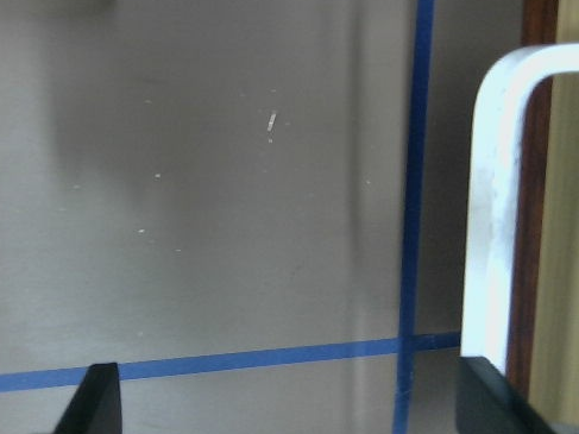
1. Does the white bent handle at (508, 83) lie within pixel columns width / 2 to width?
yes
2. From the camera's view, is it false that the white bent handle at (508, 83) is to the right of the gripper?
no
